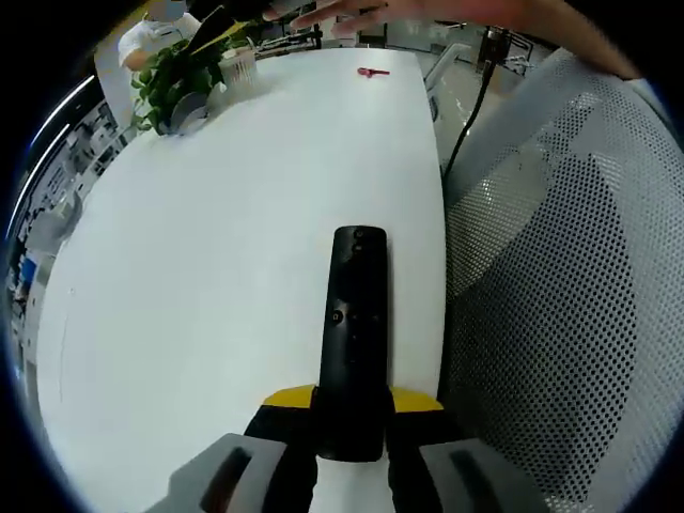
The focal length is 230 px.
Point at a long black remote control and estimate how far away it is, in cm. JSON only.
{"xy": [353, 400], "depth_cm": 9.9}
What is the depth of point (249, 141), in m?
0.249
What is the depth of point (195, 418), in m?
0.108
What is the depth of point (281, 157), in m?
0.223
